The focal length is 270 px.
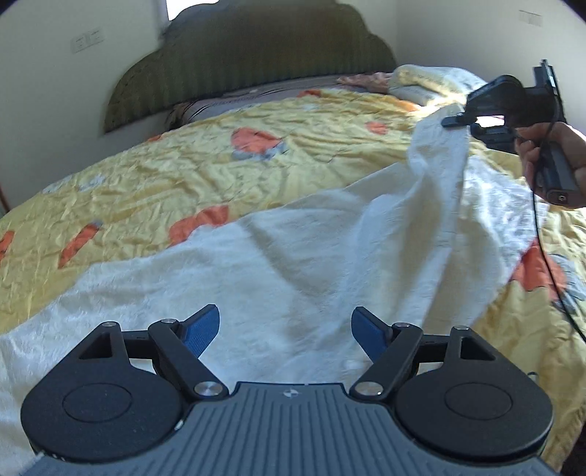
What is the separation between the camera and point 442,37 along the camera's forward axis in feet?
4.125

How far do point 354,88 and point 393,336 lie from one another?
1332 millimetres

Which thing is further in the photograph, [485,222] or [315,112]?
[315,112]

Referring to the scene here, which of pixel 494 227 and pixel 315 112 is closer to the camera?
pixel 494 227

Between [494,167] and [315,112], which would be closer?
[494,167]

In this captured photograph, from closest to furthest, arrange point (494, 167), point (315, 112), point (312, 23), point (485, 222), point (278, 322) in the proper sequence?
point (278, 322), point (485, 222), point (494, 167), point (315, 112), point (312, 23)

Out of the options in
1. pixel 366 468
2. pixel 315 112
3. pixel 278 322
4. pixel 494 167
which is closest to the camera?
pixel 366 468

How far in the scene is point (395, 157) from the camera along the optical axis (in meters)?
0.366

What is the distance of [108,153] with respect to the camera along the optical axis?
111.1cm

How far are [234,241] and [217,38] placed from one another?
137.7cm

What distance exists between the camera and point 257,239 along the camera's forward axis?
24.4 centimetres

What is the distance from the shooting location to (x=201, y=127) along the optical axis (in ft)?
2.025

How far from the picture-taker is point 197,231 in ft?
0.908

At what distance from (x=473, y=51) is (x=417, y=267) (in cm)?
191.8

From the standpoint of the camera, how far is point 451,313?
16.4 cm

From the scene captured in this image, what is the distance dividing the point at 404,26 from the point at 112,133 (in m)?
2.144

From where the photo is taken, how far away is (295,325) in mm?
180

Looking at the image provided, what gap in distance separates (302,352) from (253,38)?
1.558 meters

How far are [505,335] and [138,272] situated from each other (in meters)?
0.290

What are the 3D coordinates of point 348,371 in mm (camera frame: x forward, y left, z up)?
(146, -35, -74)

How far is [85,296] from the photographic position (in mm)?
189

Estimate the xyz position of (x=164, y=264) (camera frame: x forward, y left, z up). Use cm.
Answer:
(20.5, 10.1, -1.5)

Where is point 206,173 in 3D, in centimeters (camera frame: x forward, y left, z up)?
(38.3, 12.3, 10.7)
